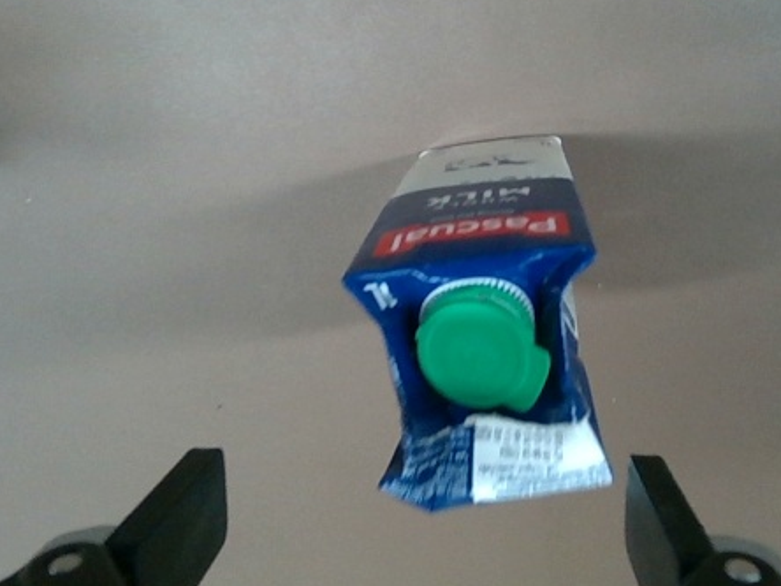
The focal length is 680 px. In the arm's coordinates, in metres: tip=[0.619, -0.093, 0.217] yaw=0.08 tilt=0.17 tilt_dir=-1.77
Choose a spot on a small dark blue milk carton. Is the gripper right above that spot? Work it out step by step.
Small dark blue milk carton: at (474, 252)
Going straight down, the gripper lands at: (437, 434)
Offset right in the image ≈ 0.010 m
Offset up in the image ≈ 0.050 m
Image right, in the arm's axes = (cos(yaw), sin(yaw)) = (cos(0.08), sin(0.08)) = (0.997, 0.080)
Image up, in the arm's axes = (-sin(yaw), cos(yaw)) = (-0.080, 0.997)
Move = offset right · image right + offset up · image up = 0.010 · (0.997, 0.080) + 0.050 · (-0.080, 0.997) = (0.006, 0.051) m
Goal = tip + move = (0.619, -0.093) + (0.006, 0.051) = (0.625, -0.042) m
Distance to move = √(0.006² + 0.051²) = 0.051 m
Lined up (within 0.02 m)? 0.051 ≥ 0.02, so no
